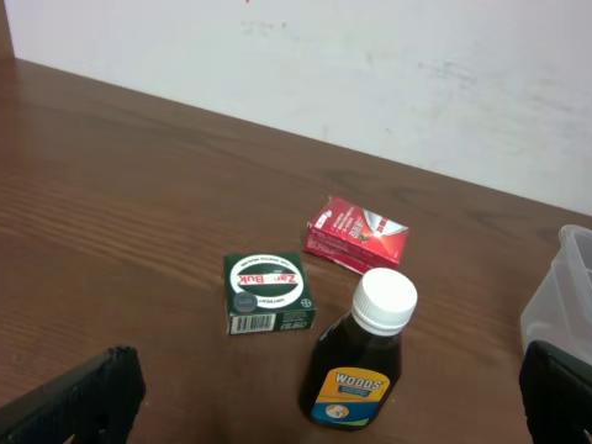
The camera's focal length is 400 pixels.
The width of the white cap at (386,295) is 1 inch.
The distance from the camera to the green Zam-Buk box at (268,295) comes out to 12 inches.
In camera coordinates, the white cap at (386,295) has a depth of 8 inches.
